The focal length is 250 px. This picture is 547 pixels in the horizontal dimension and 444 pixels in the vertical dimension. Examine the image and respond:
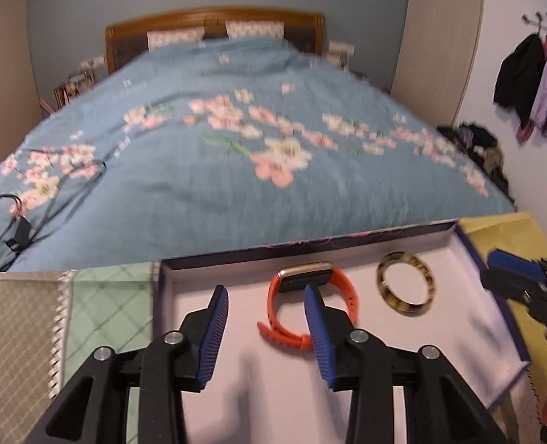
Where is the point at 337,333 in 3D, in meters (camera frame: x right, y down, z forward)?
(0.024, 0.040, 0.080)

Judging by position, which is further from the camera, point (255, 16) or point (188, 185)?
point (255, 16)

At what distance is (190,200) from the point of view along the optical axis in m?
0.334

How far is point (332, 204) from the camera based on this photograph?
0.373m

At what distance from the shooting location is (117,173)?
352 mm

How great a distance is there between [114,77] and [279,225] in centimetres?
140.1

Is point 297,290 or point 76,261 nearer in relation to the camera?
point 297,290

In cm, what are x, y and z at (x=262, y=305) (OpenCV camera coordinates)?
(-0.8, 6.0, 17.1)

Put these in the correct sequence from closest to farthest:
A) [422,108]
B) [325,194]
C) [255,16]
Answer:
1. [325,194]
2. [255,16]
3. [422,108]

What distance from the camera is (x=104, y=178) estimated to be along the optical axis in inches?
14.00

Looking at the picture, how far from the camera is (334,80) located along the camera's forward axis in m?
1.059

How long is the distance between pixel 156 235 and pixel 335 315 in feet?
0.899

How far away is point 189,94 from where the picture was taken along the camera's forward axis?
601 mm

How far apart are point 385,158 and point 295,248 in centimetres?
45.6

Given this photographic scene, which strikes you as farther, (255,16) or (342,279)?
(255,16)

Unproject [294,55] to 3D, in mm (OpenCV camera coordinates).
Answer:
(149, -1106, 1359)

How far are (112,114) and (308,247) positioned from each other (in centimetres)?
77.6

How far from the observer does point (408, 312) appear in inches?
6.63

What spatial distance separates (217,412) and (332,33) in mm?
2395

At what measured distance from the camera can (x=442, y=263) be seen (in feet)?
0.694

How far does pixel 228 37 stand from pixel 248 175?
66.73 inches

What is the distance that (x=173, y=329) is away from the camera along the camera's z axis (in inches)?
5.84

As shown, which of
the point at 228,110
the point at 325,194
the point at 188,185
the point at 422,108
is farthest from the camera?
the point at 422,108
